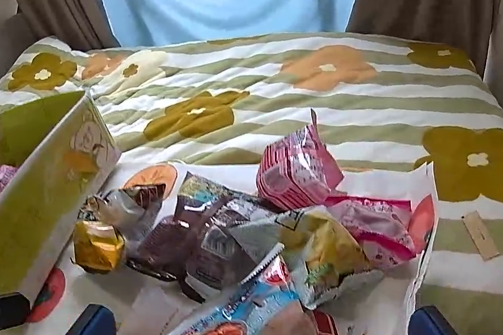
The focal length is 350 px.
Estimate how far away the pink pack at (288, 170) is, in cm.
35.9
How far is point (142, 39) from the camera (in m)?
1.56
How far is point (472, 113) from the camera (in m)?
0.73
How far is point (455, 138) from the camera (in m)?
0.68
